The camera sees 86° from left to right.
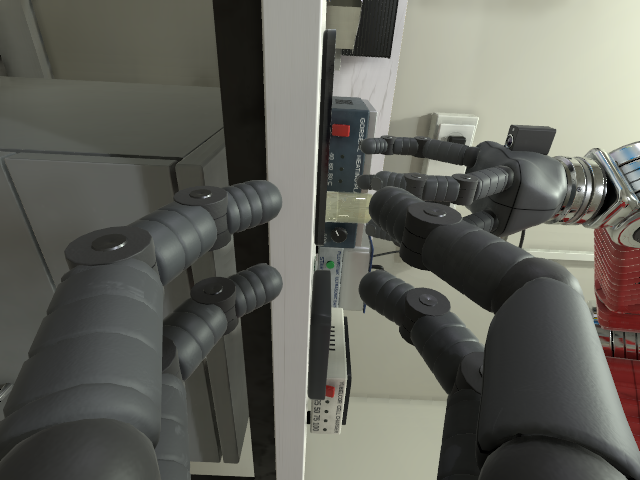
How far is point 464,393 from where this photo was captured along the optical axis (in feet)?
0.304

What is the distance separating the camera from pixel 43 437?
0.040 metres

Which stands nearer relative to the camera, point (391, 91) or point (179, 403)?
point (179, 403)

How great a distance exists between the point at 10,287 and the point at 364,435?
121.6cm

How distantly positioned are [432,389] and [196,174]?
4.472 ft

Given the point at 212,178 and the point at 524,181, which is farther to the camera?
the point at 212,178

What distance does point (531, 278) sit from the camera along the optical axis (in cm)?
7.6

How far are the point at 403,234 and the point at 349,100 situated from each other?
43.8 centimetres

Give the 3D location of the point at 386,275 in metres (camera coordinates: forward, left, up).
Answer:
(0.138, -0.027, -0.014)

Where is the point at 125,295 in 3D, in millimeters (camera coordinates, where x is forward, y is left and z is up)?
(64, 36, -10)

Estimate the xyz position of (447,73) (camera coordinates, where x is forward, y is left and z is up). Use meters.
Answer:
(0.805, -0.299, 0.391)

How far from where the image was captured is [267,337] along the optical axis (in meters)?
0.317

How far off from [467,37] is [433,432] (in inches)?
49.85

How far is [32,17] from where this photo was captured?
2.490ft

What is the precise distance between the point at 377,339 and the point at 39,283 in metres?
1.061

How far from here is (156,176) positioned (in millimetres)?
272

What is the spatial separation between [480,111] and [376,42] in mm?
395

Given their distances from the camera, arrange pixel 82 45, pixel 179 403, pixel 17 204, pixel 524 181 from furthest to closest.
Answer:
pixel 82 45, pixel 17 204, pixel 524 181, pixel 179 403

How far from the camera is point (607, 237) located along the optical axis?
339 millimetres

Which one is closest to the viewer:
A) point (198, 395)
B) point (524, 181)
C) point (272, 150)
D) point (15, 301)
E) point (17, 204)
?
point (272, 150)

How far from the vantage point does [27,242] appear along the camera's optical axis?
0.996ft

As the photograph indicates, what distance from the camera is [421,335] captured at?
116mm

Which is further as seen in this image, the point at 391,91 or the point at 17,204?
the point at 391,91
